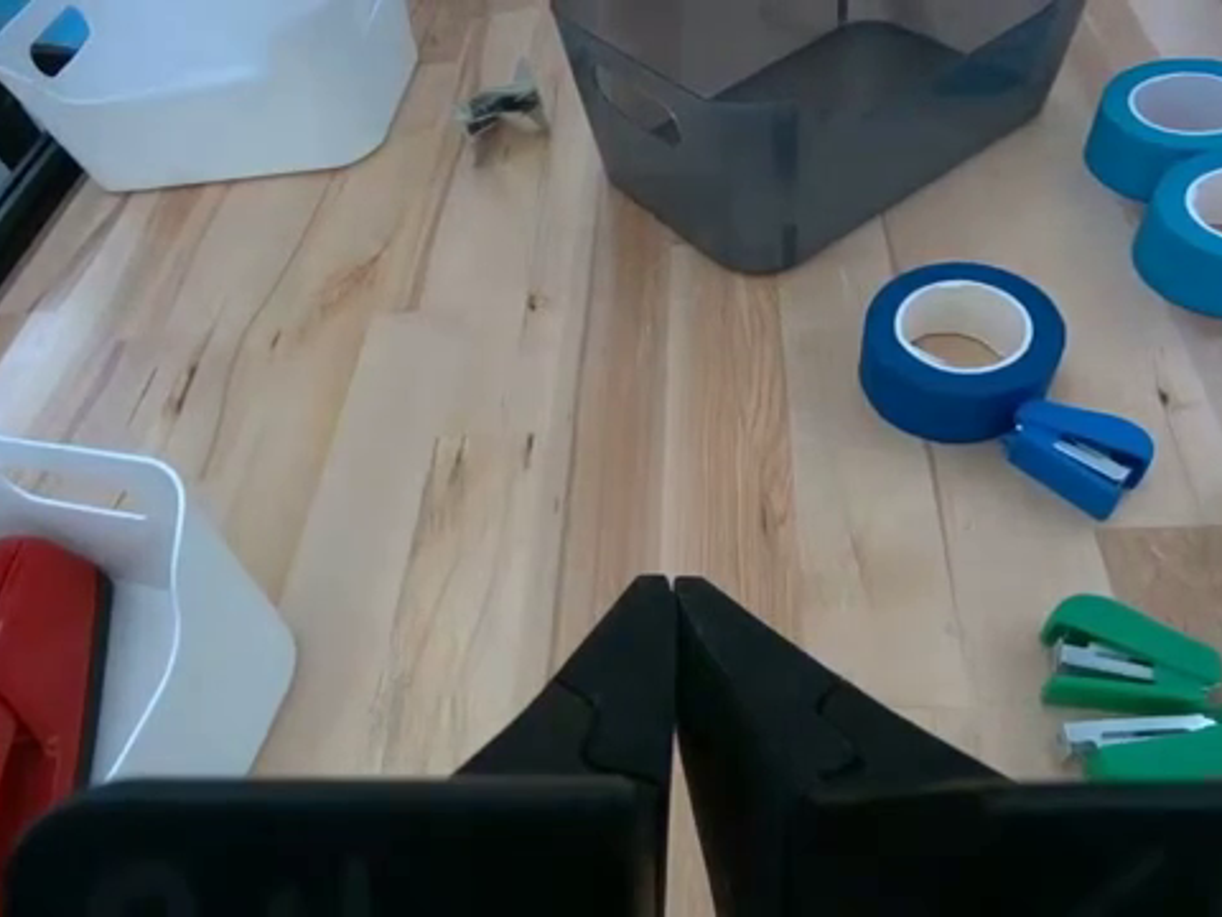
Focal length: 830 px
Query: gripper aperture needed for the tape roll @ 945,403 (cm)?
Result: 5.9 cm
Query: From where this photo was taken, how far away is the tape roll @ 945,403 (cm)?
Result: 26.1 cm
